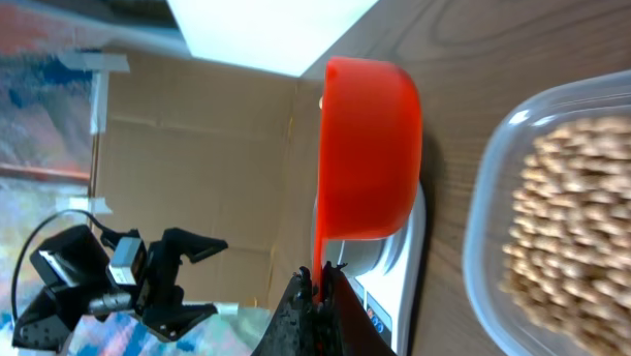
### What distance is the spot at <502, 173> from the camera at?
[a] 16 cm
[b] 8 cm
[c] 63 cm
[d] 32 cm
a

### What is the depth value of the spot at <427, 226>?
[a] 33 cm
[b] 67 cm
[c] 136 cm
a

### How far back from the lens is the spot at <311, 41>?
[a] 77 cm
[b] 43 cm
a

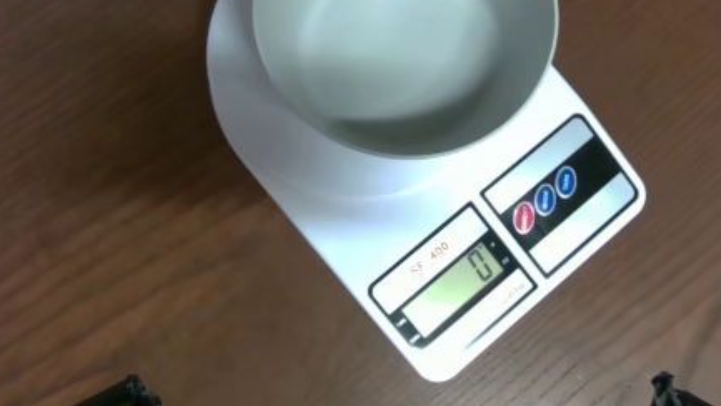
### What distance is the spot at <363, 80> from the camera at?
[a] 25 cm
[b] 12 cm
a

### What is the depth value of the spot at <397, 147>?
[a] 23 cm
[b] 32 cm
a

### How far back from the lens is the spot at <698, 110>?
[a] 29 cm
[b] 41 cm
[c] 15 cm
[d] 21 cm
a

